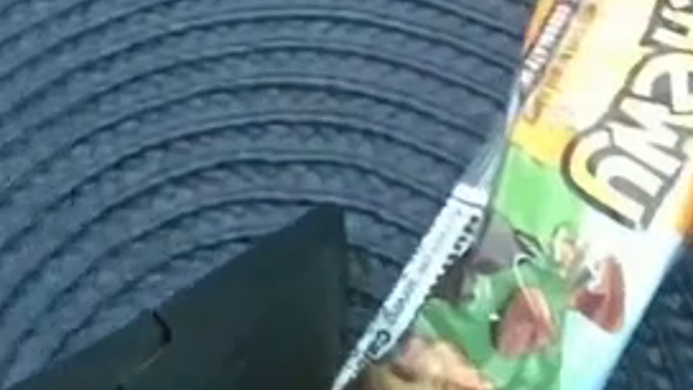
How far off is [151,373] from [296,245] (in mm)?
29

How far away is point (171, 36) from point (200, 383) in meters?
0.077

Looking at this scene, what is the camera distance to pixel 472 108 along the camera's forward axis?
119mm

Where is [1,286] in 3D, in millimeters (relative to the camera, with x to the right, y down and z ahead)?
(-47, 12, 125)

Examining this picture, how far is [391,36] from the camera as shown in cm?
12.4

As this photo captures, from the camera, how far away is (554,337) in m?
0.098

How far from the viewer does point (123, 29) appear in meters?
0.133

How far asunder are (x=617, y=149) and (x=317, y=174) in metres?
0.043

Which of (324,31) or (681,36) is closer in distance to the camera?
(681,36)

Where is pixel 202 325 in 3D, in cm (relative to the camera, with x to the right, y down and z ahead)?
(-1.2, 1.1, 7.7)

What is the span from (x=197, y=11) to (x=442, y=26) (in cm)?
3.8

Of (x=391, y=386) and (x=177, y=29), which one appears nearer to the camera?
(x=391, y=386)

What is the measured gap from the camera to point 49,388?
0.066 meters

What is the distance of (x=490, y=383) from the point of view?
9.9cm

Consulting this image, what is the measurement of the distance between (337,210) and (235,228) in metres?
0.020

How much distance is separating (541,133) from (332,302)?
3.3 cm

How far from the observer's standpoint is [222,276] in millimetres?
87

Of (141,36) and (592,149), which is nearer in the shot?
(592,149)

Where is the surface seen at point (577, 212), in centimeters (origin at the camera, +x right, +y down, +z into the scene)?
(2.8, 0.2, 9.9)

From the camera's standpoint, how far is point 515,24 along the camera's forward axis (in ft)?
0.398

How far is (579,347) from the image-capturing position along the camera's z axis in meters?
0.097
